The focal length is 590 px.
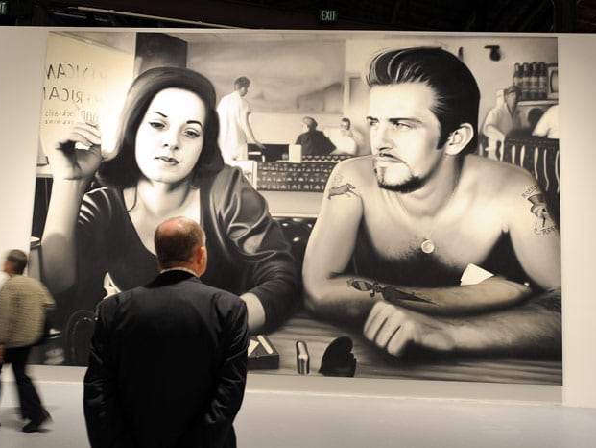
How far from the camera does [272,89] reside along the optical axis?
635 centimetres

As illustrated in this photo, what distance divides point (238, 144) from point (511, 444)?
3.88m

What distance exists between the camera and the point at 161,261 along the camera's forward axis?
1901mm

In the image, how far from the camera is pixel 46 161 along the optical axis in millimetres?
6366

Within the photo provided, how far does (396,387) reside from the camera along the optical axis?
19.0 feet

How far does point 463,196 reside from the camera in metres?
6.02

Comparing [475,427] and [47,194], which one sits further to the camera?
[47,194]

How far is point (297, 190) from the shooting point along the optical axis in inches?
243

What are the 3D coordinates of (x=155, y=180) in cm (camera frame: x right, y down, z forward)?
(-152, -47, 631)

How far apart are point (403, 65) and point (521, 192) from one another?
1815 mm

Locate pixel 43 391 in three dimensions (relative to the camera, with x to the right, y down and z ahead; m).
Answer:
(-2.37, 1.56, 5.52)

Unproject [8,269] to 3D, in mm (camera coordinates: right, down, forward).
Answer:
(-1981, 312, 4048)

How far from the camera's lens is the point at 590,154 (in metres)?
5.97

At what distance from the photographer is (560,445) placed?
161 inches

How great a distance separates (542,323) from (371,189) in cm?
214

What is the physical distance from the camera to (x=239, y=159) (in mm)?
6263

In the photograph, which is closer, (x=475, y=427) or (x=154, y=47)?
(x=475, y=427)

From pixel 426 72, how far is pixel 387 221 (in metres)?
1.66

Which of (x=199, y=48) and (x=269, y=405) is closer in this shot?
(x=269, y=405)

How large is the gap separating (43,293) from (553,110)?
5.12m

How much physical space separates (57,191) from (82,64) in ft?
4.68
